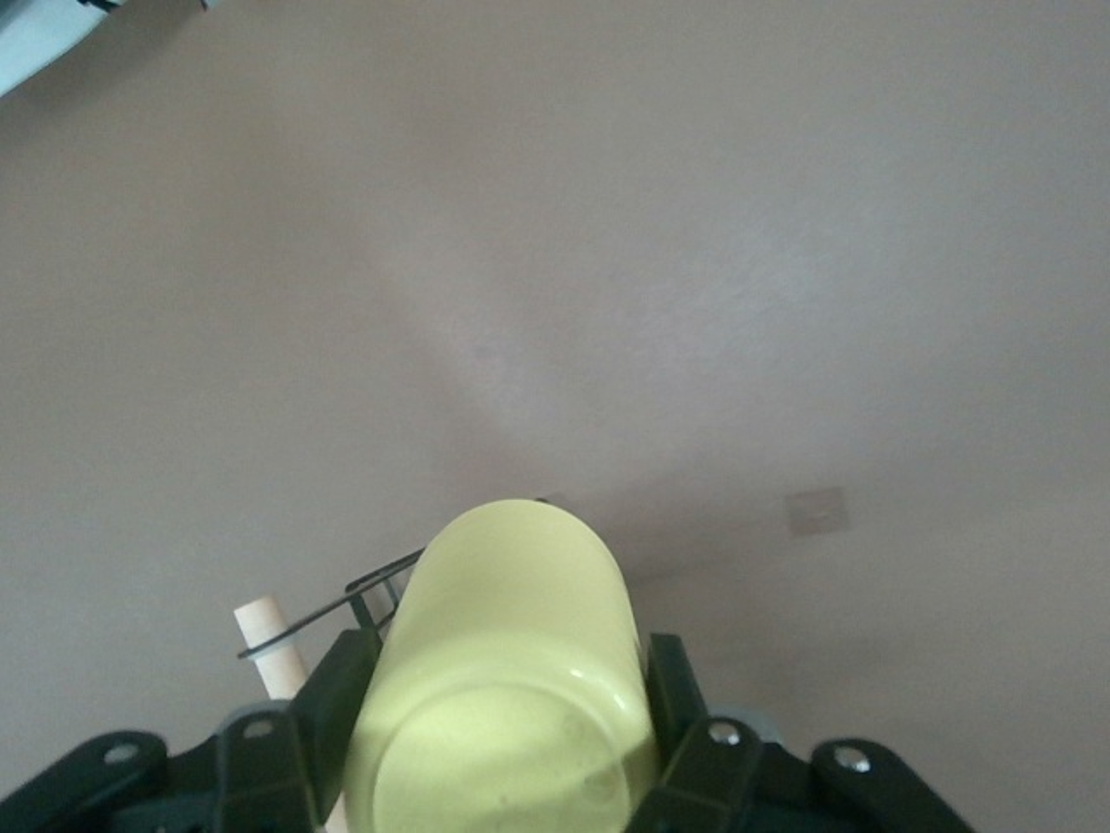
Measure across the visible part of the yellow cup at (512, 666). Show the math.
Actual size ≈ 5.1 cm
Edges: (378, 666), (639, 666)
Size in the image = 639 - 378 = 261 px
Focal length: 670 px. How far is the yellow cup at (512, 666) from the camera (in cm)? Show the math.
Distance from the camera = focal length * actual size / size in the image = 670 * 5.1 / 261 = 13.1 cm
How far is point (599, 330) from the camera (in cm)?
37.2
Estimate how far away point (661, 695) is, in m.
0.128
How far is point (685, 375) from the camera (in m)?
0.363
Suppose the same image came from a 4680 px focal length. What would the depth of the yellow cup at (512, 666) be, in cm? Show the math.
Distance from the camera = focal length * actual size / size in the image = 4680 * 5.1 / 261 = 91.4 cm
